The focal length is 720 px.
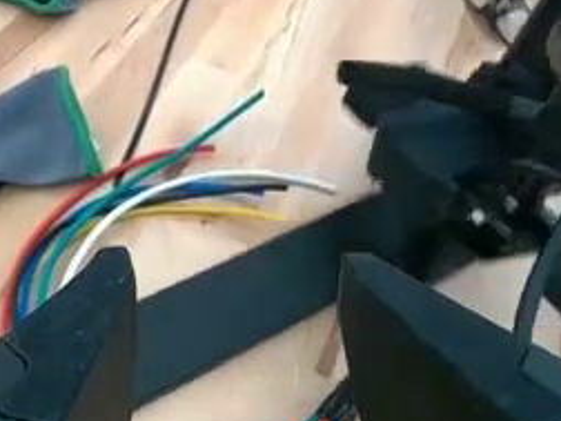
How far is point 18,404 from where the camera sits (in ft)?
0.197

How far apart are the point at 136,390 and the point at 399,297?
0.976ft

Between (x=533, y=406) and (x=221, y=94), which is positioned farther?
(x=221, y=94)

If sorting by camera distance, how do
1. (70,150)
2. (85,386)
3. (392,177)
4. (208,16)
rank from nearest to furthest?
(85,386) → (392,177) → (70,150) → (208,16)

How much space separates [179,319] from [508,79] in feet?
0.687

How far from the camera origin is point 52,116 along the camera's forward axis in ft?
1.402

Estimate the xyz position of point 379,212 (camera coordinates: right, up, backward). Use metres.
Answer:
(0.061, -0.001, -0.475)

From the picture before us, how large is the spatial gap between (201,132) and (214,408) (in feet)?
0.636

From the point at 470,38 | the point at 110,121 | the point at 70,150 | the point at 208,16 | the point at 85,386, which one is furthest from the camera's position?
the point at 470,38

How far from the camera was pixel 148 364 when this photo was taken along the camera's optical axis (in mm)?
374

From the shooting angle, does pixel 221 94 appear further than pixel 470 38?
No

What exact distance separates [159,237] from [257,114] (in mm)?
131

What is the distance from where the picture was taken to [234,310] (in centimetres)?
40.7

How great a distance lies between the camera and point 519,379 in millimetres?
71

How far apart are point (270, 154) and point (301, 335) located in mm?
135

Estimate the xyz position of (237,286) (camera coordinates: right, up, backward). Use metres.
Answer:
(-0.026, -0.043, -0.417)

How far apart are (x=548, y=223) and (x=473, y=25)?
11.89 inches

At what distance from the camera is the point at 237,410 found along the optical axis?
375mm

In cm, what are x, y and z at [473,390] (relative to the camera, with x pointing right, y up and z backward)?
(1.8, -1.7, -7.1)

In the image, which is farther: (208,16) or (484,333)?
(208,16)

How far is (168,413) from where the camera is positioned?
36.5 centimetres

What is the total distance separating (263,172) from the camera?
471 mm

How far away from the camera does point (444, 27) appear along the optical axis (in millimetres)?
631
